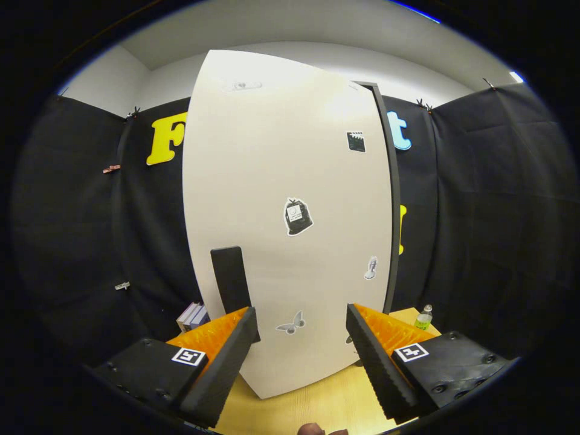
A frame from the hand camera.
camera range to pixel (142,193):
0.721 meters
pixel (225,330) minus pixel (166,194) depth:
-0.636 meters
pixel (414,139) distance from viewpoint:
0.852 meters
